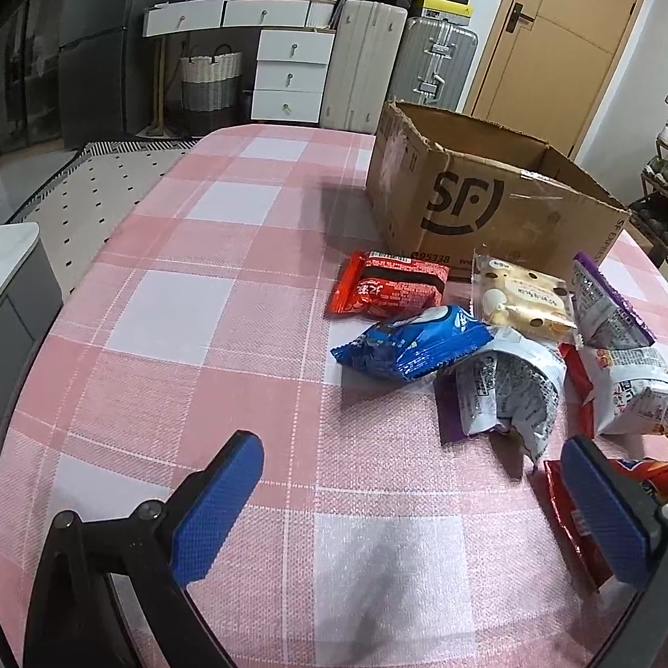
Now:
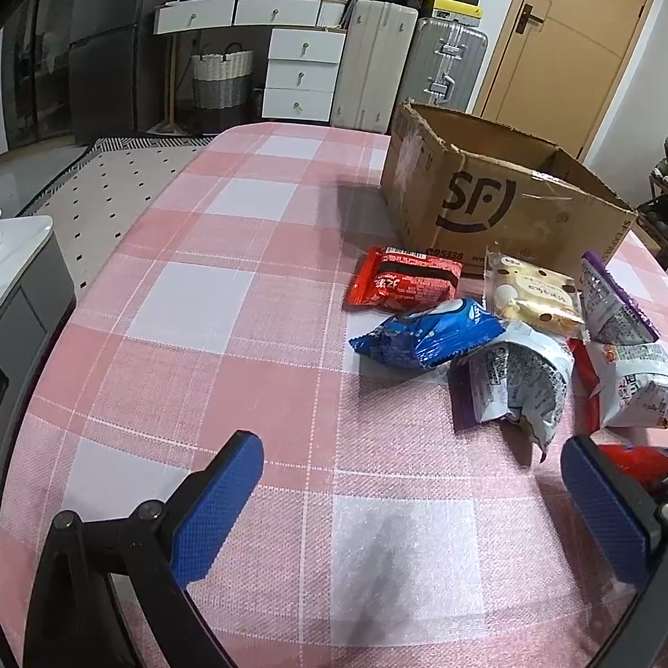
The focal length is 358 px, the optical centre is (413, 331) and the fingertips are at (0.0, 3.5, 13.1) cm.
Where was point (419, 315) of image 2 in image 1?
[402, 323]
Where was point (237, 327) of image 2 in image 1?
[216, 337]
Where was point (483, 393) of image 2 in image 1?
[470, 404]
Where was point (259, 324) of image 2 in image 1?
[239, 333]
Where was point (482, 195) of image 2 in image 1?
[468, 196]
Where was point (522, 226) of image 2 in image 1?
[511, 227]
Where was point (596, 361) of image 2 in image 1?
[589, 367]
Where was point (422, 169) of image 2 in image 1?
[406, 169]
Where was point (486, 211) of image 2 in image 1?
[473, 212]
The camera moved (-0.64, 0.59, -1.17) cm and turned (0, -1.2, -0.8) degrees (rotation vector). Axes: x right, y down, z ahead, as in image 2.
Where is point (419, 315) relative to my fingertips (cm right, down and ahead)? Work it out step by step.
Same point in image 1: (402, 323)
Lens distortion: small
With the camera's turn undone = (402, 323) rotated by (0, 1.2, 0.8) degrees = (410, 323)
Shift in x = 410 - 419 = -9 px, too small to triangulate
Depth: about 24.8 cm
Right of the camera = (x - centre x) * depth / focal length = (419 - 413) * 24.8 / 358 = 0.4 cm
Down from the camera = (y - centre y) * depth / focal length = (315 - 331) * 24.8 / 358 = -1.1 cm
Offset = (right, down, depth) - fingertips = (0.4, -1.1, 24.8) - (0.0, 3.5, 13.1) = (0.4, -4.6, 11.7) cm
Between the fingers? no
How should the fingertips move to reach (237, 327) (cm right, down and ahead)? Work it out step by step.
Same point in image 1: (216, 337)
Lens distortion: too large to triangulate
Depth: about 25.4 cm
Right of the camera: about -13.7 cm
Down from the camera: about -0.3 cm
Offset = (right, down, depth) - fingertips = (-13.7, -0.3, 25.4) - (0.0, 3.5, 13.1) = (-13.7, -3.8, 12.3) cm
Between the fingers? no
